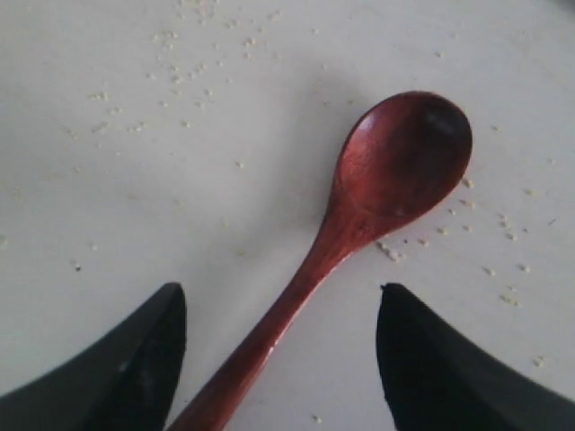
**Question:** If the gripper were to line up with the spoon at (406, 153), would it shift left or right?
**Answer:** right

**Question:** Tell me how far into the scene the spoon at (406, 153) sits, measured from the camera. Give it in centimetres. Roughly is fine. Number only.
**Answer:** 16

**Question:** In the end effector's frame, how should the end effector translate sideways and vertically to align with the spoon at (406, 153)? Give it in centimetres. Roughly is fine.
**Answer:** right: 4 and up: 3

